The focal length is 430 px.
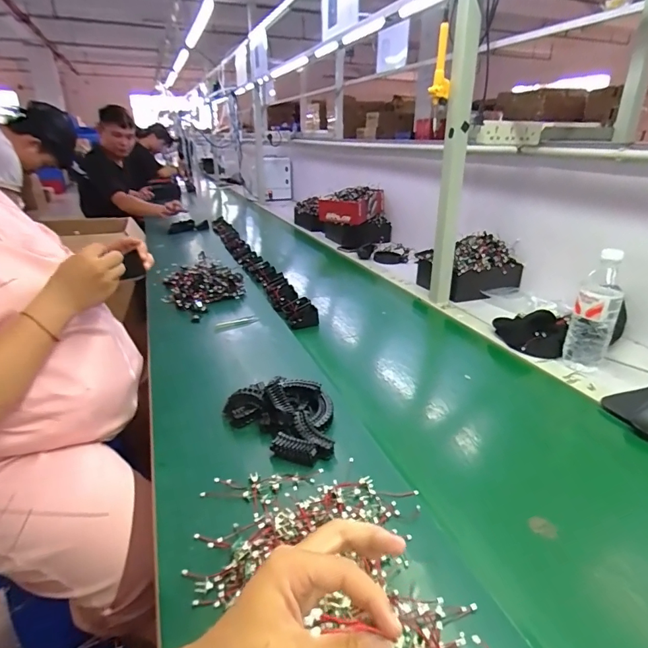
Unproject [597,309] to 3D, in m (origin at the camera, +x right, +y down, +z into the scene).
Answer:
(0.494, -0.026, 0.773)

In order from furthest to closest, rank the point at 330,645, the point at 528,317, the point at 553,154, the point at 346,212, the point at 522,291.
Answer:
the point at 346,212
the point at 522,291
the point at 553,154
the point at 528,317
the point at 330,645

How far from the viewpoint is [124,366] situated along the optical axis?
81.1 centimetres

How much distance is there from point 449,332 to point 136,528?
2.802ft

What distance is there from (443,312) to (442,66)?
1.891 ft

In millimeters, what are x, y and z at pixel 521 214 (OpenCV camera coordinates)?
(550, -306, 1190)

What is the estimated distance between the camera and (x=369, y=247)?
165.7cm

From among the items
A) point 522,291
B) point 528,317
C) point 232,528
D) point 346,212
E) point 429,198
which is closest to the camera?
point 232,528

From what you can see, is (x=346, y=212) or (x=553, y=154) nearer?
(x=553, y=154)

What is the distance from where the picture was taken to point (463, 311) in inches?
43.17

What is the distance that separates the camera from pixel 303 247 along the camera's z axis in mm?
2014

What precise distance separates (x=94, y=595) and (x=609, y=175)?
1263 millimetres

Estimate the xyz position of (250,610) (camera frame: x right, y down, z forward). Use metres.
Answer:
(-0.042, 0.165, 0.246)

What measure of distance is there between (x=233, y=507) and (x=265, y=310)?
63.4cm

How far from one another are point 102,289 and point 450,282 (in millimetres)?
830

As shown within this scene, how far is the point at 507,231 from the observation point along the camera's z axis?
1237 mm

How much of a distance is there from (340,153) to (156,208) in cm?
99.4

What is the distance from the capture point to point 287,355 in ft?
2.862

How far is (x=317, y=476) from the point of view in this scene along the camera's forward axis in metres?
0.543

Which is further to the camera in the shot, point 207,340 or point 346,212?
point 346,212

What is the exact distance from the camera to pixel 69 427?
0.661m

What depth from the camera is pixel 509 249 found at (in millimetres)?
1241

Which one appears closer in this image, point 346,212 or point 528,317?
point 528,317
